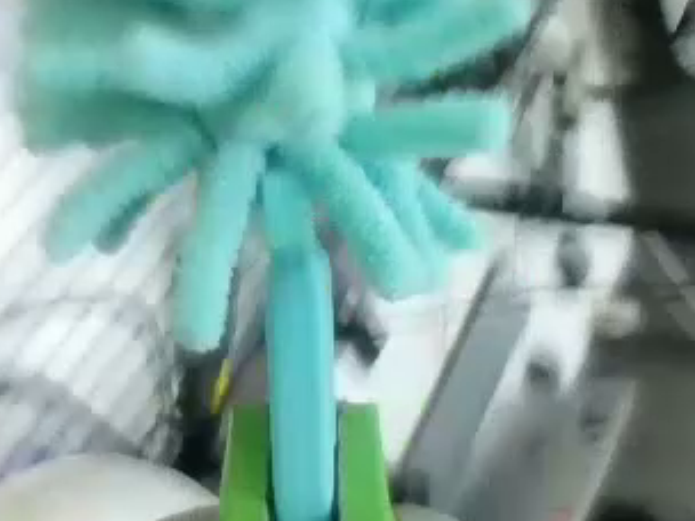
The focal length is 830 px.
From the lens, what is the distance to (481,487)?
1.043m

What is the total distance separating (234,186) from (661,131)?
367.9 cm

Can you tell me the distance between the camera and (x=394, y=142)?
0.120 metres

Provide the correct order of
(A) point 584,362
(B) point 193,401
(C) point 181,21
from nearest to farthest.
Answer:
(C) point 181,21 < (B) point 193,401 < (A) point 584,362

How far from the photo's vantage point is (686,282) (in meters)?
2.949

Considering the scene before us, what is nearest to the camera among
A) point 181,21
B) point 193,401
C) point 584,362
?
point 181,21

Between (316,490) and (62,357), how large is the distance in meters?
0.589

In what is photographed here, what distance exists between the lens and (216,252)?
117 mm

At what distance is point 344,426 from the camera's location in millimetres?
137

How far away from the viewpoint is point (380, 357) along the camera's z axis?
871 millimetres

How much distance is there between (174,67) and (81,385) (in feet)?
2.083

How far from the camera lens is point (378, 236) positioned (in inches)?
4.70

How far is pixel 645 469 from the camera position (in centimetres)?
271.1

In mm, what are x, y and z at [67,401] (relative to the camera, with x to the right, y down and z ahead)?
(-234, 119, 663)

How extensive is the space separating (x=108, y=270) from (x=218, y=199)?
24.01 inches

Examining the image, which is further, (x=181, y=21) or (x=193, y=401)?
(x=193, y=401)

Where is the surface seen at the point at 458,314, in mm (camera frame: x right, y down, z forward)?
(133, 64, 988)

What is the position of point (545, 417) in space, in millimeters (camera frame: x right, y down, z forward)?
(260, 205, 1056)

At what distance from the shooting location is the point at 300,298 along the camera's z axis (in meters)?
0.121

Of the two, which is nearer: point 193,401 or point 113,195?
point 113,195

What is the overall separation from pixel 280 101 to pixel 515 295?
3.362 ft

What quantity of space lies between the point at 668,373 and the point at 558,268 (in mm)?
1909

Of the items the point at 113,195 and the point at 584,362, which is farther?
the point at 584,362
